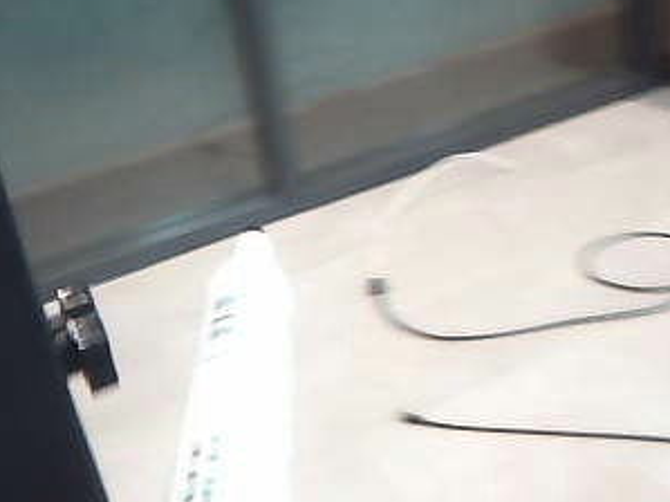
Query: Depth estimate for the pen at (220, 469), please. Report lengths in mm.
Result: 118 mm.
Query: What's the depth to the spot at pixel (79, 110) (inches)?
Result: 83.8 in.
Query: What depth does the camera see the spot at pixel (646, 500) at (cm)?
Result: 142.2 cm.
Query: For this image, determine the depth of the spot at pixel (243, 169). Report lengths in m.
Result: 2.353 m.
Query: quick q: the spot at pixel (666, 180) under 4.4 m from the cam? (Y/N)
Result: Y.
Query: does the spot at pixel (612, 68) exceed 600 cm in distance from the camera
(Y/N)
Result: N.
